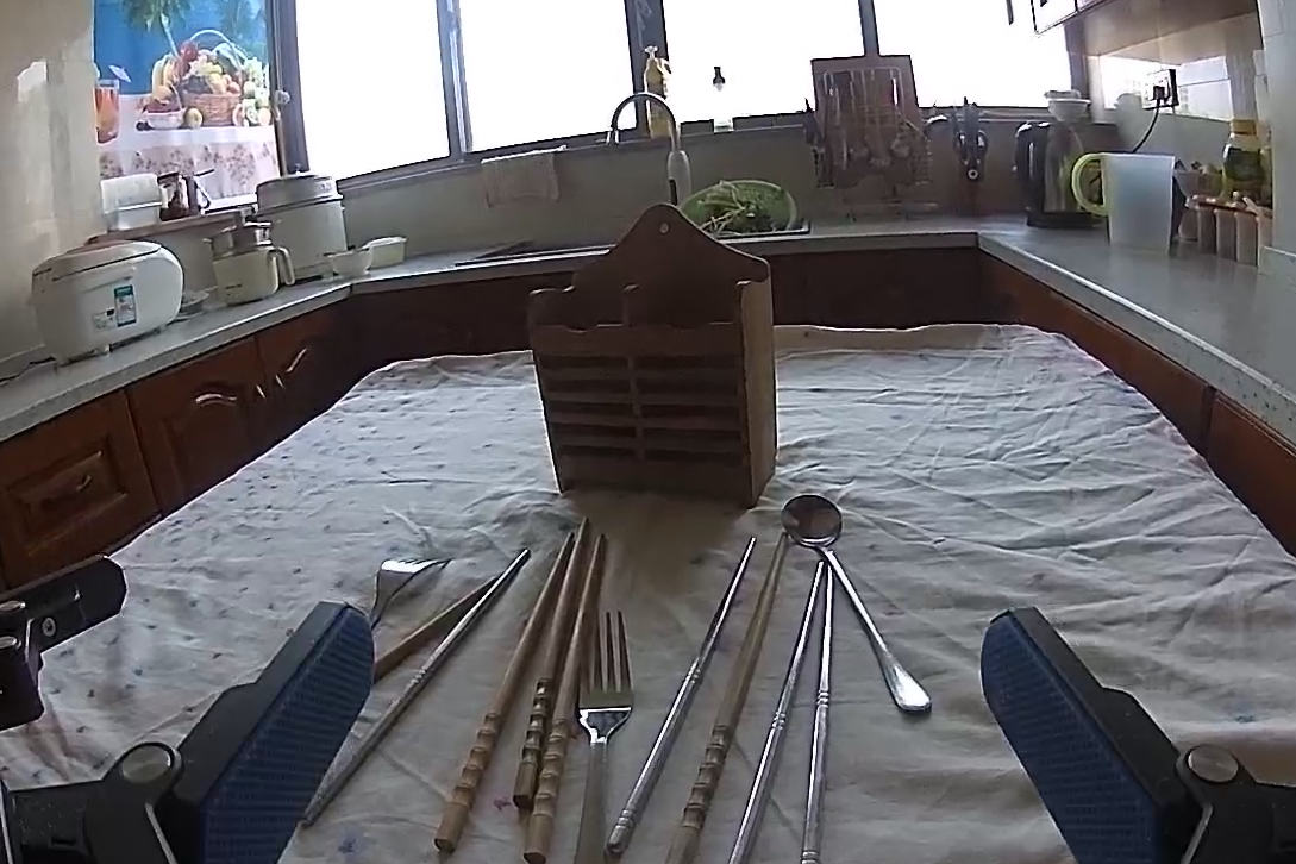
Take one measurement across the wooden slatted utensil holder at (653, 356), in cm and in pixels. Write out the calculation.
True span ≈ 18.9 cm
Opposite edges: (646, 212), (656, 491)
Span in pixels = sqrt((656 - 646)^2 + (491 - 212)^2) = 279 px
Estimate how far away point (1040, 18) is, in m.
1.42
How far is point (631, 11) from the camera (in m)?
2.03
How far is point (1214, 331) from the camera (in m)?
0.53
